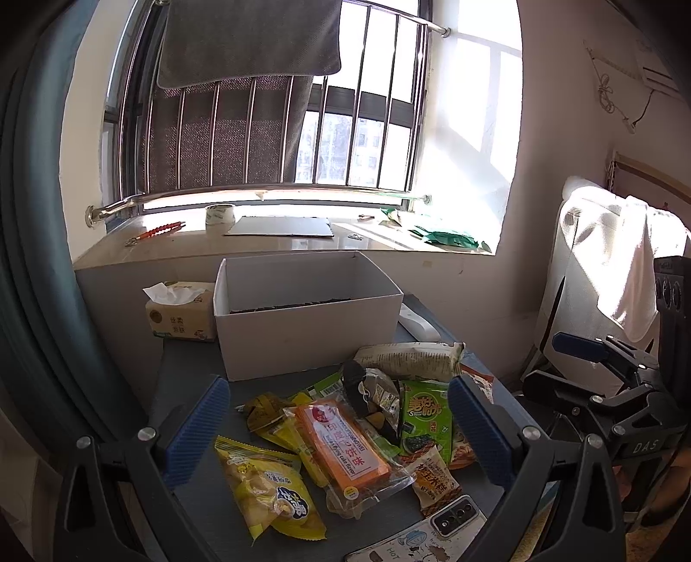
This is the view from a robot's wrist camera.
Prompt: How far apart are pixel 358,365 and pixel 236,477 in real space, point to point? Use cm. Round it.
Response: 20 centimetres

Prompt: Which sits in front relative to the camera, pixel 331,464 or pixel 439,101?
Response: pixel 331,464

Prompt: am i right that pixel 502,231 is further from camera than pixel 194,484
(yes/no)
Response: yes

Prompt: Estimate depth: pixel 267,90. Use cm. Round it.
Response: 68 centimetres

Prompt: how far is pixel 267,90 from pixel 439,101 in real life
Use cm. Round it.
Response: 69 centimetres

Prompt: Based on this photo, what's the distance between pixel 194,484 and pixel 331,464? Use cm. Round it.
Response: 17 centimetres

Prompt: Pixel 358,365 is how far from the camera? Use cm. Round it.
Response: 33 centimetres

